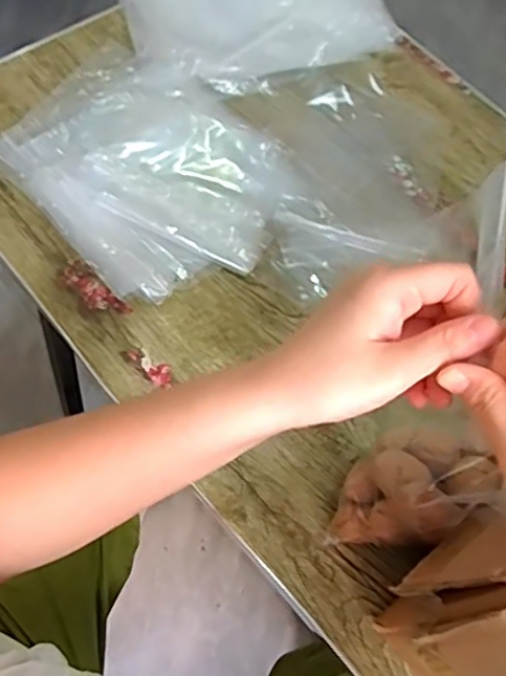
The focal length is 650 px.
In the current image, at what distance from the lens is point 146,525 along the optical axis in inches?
47.55

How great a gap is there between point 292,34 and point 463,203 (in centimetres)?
26.1

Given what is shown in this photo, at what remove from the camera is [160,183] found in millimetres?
643

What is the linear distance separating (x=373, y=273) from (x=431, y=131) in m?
0.480

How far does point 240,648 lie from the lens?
110.9 cm

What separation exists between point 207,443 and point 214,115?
0.461 m

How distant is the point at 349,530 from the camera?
1.588 ft

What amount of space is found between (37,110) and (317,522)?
0.490 meters

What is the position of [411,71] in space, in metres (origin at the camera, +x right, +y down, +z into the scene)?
(0.172, -0.291, 0.796)

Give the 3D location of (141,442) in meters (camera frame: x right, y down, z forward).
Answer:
(-0.060, 0.056, 0.340)

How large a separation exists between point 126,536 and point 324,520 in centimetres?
34.4

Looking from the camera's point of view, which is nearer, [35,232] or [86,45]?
[35,232]

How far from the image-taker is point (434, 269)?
1.100 feet

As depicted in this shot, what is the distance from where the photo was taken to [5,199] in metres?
0.619

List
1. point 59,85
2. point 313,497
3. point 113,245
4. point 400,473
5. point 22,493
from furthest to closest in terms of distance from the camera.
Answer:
point 59,85 > point 113,245 > point 313,497 > point 400,473 > point 22,493

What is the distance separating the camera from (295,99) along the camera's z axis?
2.424 ft

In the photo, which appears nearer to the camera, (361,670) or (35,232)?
(361,670)

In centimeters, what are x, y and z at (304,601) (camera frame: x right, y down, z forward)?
(3.9, 20.0, 47.7)

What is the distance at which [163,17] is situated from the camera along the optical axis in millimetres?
749

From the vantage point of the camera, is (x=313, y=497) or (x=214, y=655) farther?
(x=214, y=655)

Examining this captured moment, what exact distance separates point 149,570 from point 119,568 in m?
0.455

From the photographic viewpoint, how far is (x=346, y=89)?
2.464ft

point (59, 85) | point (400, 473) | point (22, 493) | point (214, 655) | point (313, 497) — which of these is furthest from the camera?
point (214, 655)
